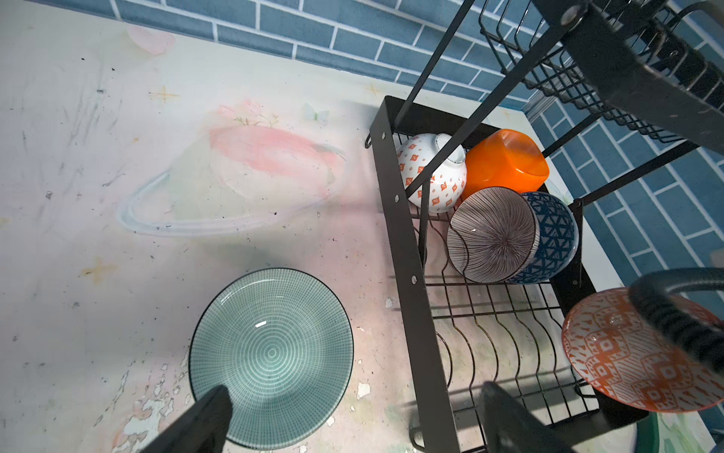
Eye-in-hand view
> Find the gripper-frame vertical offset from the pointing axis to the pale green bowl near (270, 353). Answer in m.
down by 0.089m
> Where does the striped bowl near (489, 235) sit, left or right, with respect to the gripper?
right
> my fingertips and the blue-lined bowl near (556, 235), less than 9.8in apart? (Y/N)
N
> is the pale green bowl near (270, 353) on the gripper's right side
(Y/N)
N
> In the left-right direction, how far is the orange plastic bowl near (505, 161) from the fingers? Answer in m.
right by 0.214m
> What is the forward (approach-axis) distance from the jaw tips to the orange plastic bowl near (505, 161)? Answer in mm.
295mm
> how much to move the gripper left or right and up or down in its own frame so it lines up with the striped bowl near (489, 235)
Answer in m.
right by 0.198m, down by 0.059m
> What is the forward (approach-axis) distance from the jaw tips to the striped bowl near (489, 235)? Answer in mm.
264mm
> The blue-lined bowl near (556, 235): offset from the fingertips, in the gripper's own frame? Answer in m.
right by 0.251m, down by 0.038m, forward by 0.217m
